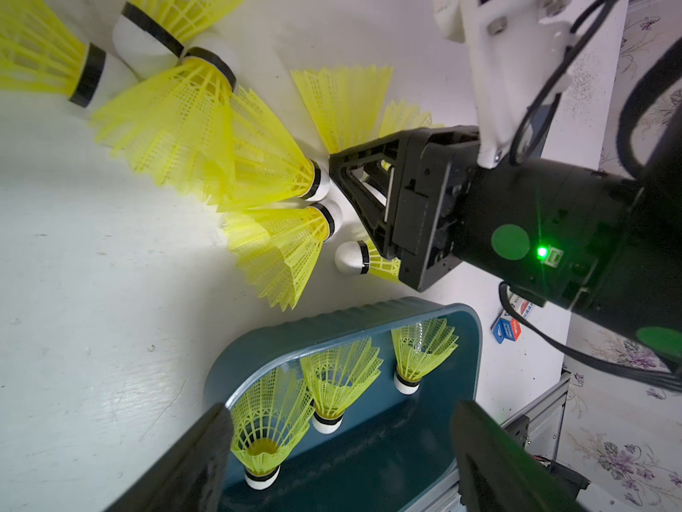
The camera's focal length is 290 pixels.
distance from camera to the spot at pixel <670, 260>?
Looks like 3.6 inches.
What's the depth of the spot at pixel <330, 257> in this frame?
I'd estimate 9.4 inches.
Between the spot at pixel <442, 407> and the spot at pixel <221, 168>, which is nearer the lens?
The spot at pixel <221, 168> sits closer.
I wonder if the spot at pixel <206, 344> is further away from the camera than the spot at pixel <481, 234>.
yes
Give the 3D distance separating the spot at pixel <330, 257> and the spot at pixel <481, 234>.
Straight line: 5.1 inches.
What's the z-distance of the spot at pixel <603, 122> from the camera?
The camera is 20.5 inches from the spot at pixel <603, 122>.
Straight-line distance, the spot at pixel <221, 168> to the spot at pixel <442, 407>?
Around 11.8 inches.
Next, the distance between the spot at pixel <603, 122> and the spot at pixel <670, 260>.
roughly 24.5 inches
